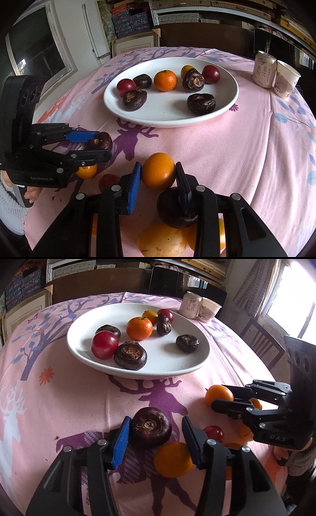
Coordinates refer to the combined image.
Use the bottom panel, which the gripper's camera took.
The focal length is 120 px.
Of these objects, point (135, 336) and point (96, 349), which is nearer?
point (96, 349)

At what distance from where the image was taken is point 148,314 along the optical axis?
20.8 cm

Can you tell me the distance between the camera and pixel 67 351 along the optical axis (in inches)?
6.36

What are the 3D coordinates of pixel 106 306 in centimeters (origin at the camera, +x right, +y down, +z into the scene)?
(-11.6, -19.4, 21.9)

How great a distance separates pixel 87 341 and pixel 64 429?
0.475 feet

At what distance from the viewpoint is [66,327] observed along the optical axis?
0.648 ft

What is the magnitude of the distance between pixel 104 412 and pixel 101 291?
1093mm

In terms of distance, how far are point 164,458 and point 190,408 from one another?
0.082 m

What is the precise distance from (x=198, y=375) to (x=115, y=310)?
0.240 m

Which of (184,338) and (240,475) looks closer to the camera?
(240,475)

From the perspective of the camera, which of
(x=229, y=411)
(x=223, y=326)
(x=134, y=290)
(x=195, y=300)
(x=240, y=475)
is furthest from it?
(x=134, y=290)

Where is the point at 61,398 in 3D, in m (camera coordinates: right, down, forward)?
(-0.119, 0.012, 0.119)

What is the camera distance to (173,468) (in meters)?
0.085

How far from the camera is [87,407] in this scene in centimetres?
12.3

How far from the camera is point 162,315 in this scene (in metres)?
0.201

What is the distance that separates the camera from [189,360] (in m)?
0.191

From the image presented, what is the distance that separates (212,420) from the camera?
0.492 ft
